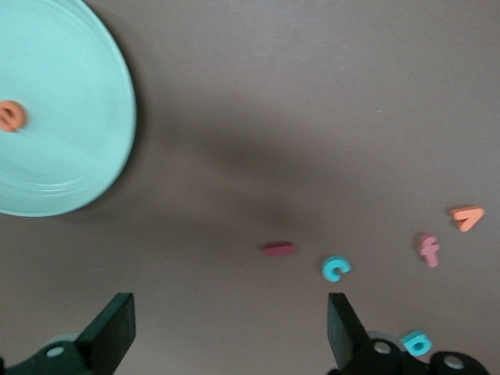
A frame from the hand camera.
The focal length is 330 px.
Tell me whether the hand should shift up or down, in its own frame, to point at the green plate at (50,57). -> Up.
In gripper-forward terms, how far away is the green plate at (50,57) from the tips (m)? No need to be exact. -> 0.11 meters.
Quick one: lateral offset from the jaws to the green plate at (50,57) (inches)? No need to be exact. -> Left: 6 inches.
